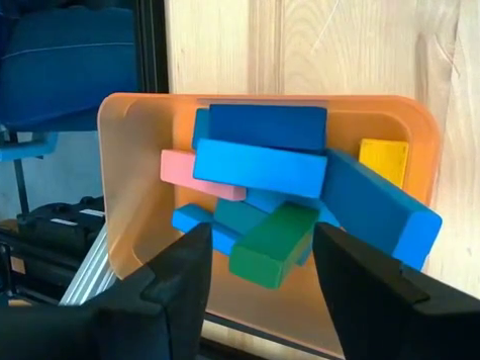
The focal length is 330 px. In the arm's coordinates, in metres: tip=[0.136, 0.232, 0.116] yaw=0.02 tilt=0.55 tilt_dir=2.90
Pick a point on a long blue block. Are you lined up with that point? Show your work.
Long blue block: pixel (380, 213)
Where the gripper would land: (331, 188)
Error right in the image ≈ 0.028 m
Error up in the image ≈ -0.001 m
Image right, in the arm's axes = (cos(yaw), sin(yaw)) = (cos(0.02), sin(0.02)) = (1.000, 0.020)
Image up, in the arm's axes = (-sin(yaw), cos(yaw)) = (-0.020, 1.000)
Move = error right × image right + error up × image up = 0.028 × (1.000, 0.020) + (-0.001) × (-0.020, 1.000) = (0.028, 0.000) m
Target = tip + move = (0.136, 0.232) + (0.028, 0.000) = (0.164, 0.232) m
Distance to move = √(0.028² + 0.000²) = 0.028 m
Lined up (within 0.02 m)? 0.028 ≥ 0.02, so no
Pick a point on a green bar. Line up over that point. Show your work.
Green bar: pixel (268, 252)
Where the gripper would land: (331, 188)
Error right in the image ≈ -0.014 m
Error up in the image ≈ -0.021 m
Image right, in the arm's axes = (cos(yaw), sin(yaw)) = (cos(0.02), sin(0.02)) = (1.000, 0.020)
Image up, in the arm's axes = (-sin(yaw), cos(yaw)) = (-0.020, 1.000)
Move = error right × image right + error up × image up = -0.014 × (1.000, 0.020) + (-0.021) × (-0.020, 1.000) = (-0.014, -0.021) m
Target = tip + move = (0.136, 0.232) + (-0.014, -0.021) = (0.122, 0.211) m
Distance to move = √((-0.014)² + (-0.021)²) = 0.025 m
Lined up before moving (within 0.02 m)? 0.025 ≥ 0.02, so no
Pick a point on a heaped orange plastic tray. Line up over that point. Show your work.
Heaped orange plastic tray: pixel (147, 121)
Where the gripper would land: (331, 188)
Error right in the image ≈ -0.128 m
Error up in the image ≈ 0.033 m
Image right, in the arm's axes = (cos(yaw), sin(yaw)) = (cos(0.02), sin(0.02)) = (1.000, 0.020)
Image up, in the arm's axes = (-sin(yaw), cos(yaw)) = (-0.020, 1.000)
Move = error right × image right + error up × image up = -0.128 × (1.000, 0.020) + 0.033 × (-0.020, 1.000) = (-0.129, 0.030) m
Target = tip + move = (0.136, 0.232) + (-0.129, 0.030) = (0.007, 0.262) m
Distance to move = √((-0.129)² + 0.030²) = 0.132 m
Lined up before moving (within 0.02 m)? 0.132 ≥ 0.02, so no
